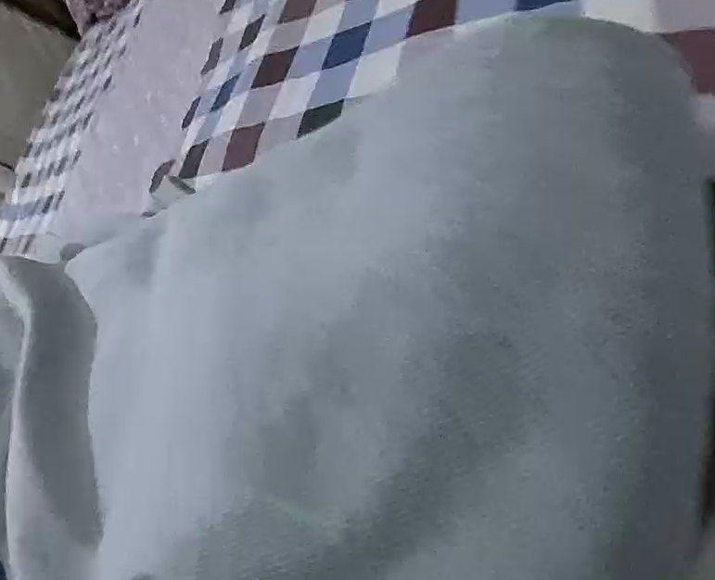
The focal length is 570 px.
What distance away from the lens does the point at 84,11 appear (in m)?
0.714

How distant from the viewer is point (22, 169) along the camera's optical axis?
68.4cm

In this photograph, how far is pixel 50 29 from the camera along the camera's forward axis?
1076 mm

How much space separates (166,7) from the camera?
0.484 metres

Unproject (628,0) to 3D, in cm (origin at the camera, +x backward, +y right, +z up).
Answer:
(-13.4, 8.0, 8.4)

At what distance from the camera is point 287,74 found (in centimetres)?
24.9

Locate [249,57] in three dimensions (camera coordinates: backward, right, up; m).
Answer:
(-0.287, -0.052, 0.127)

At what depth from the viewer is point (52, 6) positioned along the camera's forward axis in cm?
110.1

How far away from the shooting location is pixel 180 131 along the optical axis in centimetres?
32.7

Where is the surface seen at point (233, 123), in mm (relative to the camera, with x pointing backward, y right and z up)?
(-265, -57, 82)

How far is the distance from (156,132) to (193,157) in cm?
10.3

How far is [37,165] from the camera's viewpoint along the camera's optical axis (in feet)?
2.111

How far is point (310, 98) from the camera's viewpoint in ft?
0.740

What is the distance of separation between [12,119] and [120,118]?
806 mm
